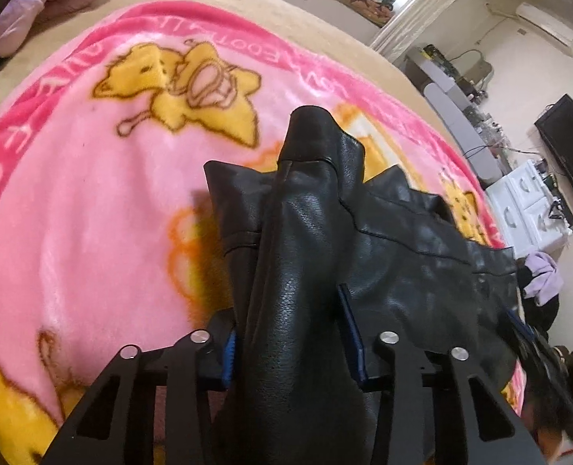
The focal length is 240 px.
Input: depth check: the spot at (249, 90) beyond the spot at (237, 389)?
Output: yes
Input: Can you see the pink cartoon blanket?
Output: yes
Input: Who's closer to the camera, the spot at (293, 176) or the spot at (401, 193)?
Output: spot at (293, 176)
